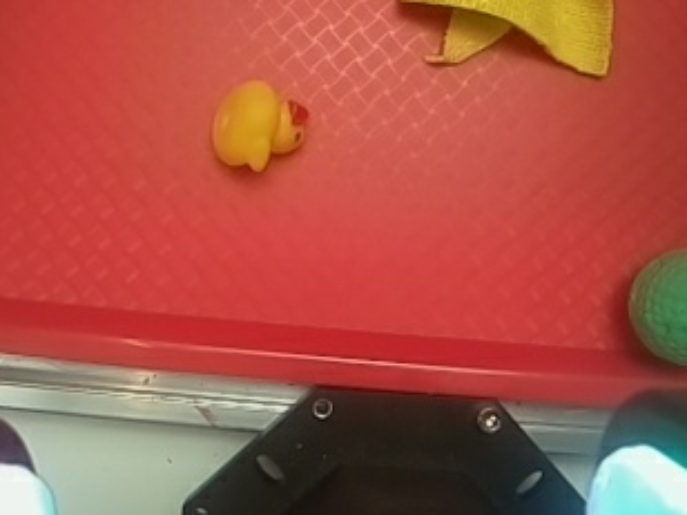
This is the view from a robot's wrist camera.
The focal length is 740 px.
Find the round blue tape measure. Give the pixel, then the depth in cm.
I don't see the round blue tape measure anywhere in the frame.
From the camera, how far is the small yellow duck toy, in cm? Answer in a sentence.
I'd say 26 centimetres.
camera to the spot at pixel (607,101) distance pls
Measure in cm. Answer in a sentence.
The camera is 29 centimetres from the spot at pixel (607,101).
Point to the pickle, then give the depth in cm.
The camera can't see the pickle from here.
Where in the image can you see the tray?
(70,248)
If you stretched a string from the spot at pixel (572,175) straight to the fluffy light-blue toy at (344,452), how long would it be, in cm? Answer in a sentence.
I'd need a view that shows the fluffy light-blue toy, and this one doesn't.
